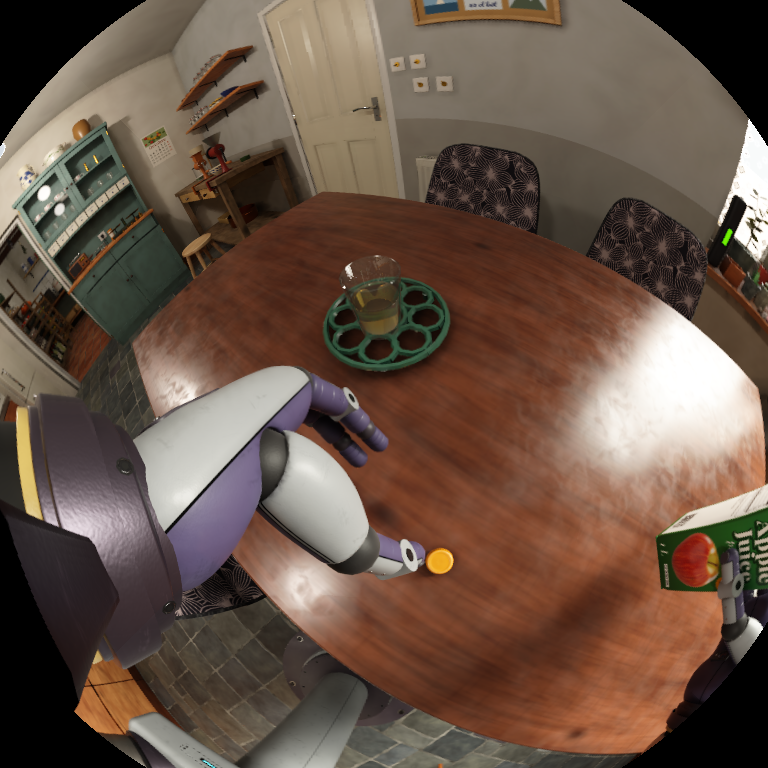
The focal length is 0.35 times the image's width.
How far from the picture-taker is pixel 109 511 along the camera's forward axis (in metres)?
0.024

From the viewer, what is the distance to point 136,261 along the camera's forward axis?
1.656 m

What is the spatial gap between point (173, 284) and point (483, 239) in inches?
119.60

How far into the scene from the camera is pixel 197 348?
0.441 m

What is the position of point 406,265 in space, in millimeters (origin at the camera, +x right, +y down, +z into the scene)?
(41, -215, 462)

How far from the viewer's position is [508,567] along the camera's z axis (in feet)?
0.689

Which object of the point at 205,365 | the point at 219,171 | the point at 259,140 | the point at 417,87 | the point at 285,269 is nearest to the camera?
the point at 205,365

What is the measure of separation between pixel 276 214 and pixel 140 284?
1556mm

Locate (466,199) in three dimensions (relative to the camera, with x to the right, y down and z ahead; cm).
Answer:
(30.4, -68.1, 81.2)

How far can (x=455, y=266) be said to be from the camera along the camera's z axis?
444mm

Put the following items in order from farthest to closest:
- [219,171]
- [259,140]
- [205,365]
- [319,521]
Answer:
[259,140], [219,171], [205,365], [319,521]

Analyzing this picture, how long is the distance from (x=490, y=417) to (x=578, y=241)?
1.176m

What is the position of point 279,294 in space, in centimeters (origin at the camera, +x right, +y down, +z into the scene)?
(-20.0, -17.1, 47.5)

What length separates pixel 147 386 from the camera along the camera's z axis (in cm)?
41.9

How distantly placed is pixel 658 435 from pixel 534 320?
0.852 ft

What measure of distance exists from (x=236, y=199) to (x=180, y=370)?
10.713 ft

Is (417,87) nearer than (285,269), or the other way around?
(285,269)

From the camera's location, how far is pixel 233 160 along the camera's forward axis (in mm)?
1812

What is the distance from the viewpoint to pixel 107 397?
5.128 ft

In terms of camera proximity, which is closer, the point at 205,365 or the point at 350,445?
the point at 350,445

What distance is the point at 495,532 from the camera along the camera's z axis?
232 mm

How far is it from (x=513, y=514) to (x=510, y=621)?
12.0 centimetres

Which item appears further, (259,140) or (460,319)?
(259,140)
